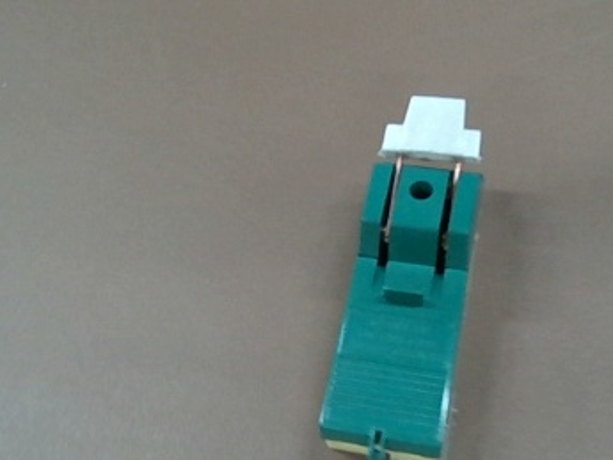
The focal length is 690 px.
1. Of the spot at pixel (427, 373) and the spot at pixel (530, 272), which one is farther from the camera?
the spot at pixel (530, 272)
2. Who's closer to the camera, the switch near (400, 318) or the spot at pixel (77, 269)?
the switch near (400, 318)
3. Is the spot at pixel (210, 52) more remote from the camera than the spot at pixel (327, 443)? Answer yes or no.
yes
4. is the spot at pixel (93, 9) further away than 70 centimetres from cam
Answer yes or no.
no
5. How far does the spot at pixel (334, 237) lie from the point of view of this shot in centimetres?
31.0 centimetres
